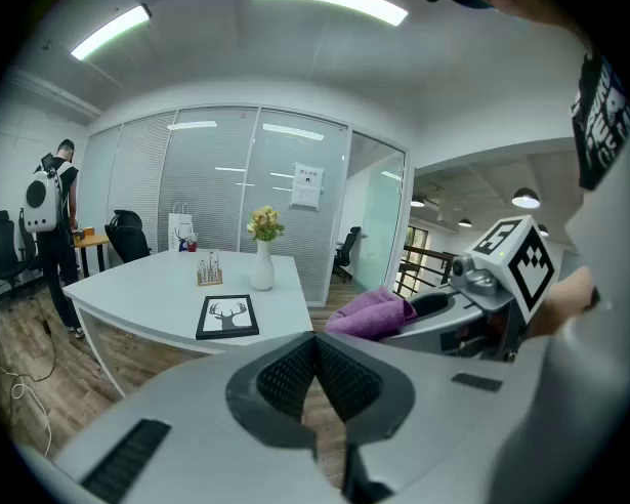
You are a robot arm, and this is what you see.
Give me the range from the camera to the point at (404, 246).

Around 2.1 m.

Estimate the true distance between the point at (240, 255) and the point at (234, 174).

Around 1.0 m.

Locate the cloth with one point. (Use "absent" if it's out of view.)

(372, 312)

